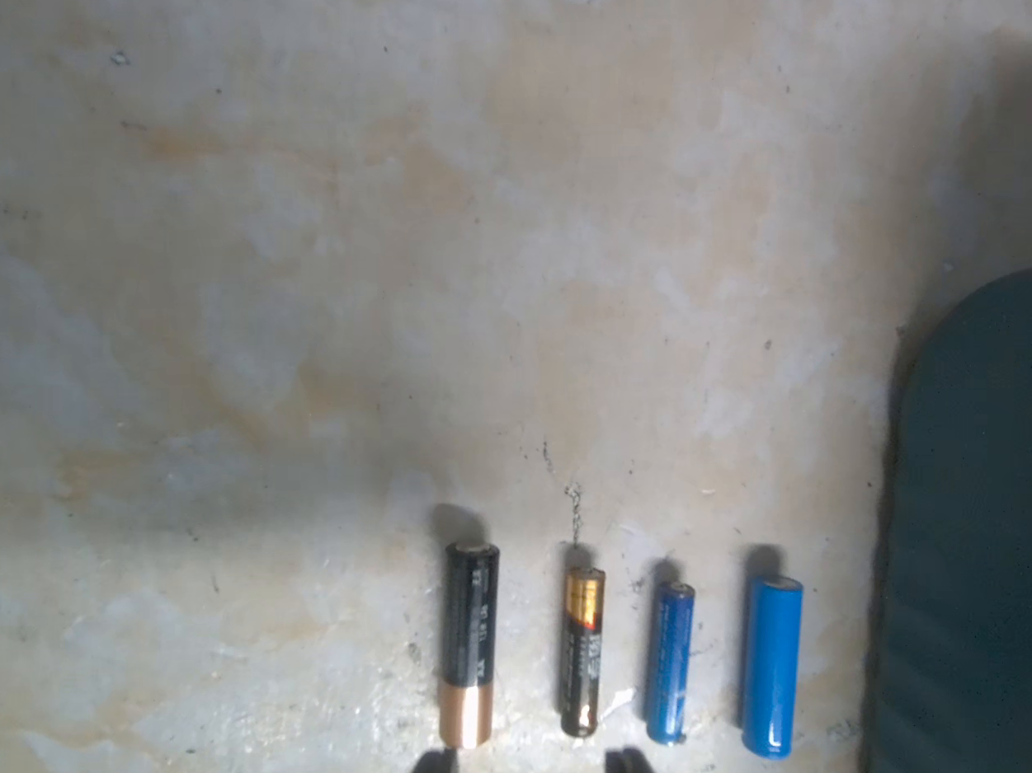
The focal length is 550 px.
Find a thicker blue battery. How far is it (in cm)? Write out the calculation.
Location: (776, 592)
Edge pixels: (764, 758), (777, 577)
Apparent size = √((777 - 764)² + (758 - 577)²) = 181 px
True size ≈ 5.0 cm
Depth = focal length · true size / apparent size = 550 · 5.0 / 181 = 15.2 cm
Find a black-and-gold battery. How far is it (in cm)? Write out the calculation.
Location: (474, 558)
Edge pixels: (463, 748), (473, 544)
Apparent size = √((473 - 463)² + (748 - 544)²) = 204 px
True size ≈ 5.0 cm
Depth = focal length · true size / apparent size = 550 · 5.0 / 204 = 13.5 cm
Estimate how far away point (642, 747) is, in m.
0.166
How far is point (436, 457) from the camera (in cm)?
14.3
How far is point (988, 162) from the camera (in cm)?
16.5
